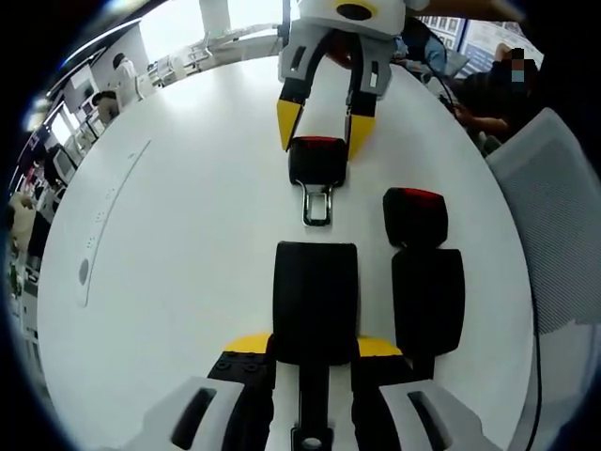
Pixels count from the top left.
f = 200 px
What depth would a depth sensor at the camera report for the surface at (392,127)?
22.0 centimeters
Check whether the surface at (300,107) lies at a greater depth than the surface at (307,283). Answer yes or no.
yes
Give me the difference in range between the surface at (443,130) and the surface at (359,226), the first being farther.
7.3 centimeters
